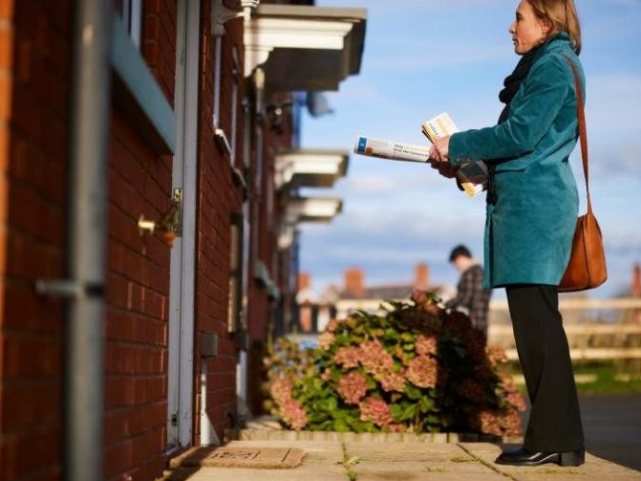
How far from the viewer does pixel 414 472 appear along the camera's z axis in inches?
152

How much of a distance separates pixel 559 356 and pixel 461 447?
3.66 ft

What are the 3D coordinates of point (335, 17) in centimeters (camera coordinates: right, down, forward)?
(12, -172, 830)

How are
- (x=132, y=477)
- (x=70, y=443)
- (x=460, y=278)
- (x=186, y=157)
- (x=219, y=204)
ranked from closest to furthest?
(x=70, y=443)
(x=132, y=477)
(x=186, y=157)
(x=219, y=204)
(x=460, y=278)

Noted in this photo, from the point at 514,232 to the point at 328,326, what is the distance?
320 cm

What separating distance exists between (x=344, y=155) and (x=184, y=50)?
9.53m

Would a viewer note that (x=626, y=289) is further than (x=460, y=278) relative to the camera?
Yes

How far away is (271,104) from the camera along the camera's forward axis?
1197 cm

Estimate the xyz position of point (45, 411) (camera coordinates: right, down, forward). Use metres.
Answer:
(-0.58, 0.36, 2.26)

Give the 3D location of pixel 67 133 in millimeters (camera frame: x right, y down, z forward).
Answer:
(-558, -236, 2359)

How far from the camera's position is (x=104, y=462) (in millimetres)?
2850

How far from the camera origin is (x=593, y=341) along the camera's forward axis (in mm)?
18539

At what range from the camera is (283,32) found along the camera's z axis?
840 cm

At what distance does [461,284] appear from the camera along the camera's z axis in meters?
11.2

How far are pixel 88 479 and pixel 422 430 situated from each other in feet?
15.2

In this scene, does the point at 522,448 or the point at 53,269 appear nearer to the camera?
the point at 53,269

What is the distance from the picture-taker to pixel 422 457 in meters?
4.50

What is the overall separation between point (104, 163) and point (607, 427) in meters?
8.19

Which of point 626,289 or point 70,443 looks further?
point 626,289

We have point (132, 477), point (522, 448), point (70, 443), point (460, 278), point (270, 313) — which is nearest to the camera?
point (70, 443)

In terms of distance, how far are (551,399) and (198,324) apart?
1838 millimetres

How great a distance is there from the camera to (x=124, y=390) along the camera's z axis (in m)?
3.14

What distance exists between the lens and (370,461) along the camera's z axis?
432 centimetres
